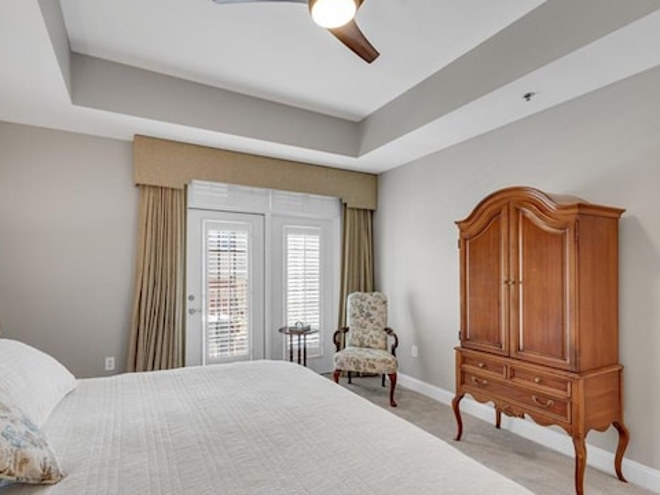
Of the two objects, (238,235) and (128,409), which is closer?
(128,409)

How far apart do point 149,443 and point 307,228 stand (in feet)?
11.5

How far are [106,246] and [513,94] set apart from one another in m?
3.61

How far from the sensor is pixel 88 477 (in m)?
0.99

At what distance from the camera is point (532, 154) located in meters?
3.24

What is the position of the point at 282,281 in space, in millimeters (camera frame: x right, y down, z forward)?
(-578, 406, 4376)

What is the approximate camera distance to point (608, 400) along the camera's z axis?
99.2 inches

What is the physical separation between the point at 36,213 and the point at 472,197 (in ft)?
13.0

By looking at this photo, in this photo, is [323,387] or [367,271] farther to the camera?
[367,271]

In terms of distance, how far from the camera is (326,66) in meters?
3.09

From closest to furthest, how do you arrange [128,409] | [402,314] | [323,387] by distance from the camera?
[128,409], [323,387], [402,314]

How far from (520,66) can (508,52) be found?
0.52 feet

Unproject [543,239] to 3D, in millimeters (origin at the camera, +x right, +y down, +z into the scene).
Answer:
(1376, -42, 2582)

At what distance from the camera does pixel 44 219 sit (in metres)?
3.08

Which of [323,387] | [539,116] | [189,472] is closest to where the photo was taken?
[189,472]

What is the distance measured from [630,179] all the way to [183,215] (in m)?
3.58

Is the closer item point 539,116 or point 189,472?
point 189,472

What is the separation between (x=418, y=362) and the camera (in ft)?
13.8

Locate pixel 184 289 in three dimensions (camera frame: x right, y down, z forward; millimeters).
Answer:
(-1476, 427, 3629)

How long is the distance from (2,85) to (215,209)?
1966mm

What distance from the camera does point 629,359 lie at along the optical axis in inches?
103

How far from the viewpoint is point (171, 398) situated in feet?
5.45

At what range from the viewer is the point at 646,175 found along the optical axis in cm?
260
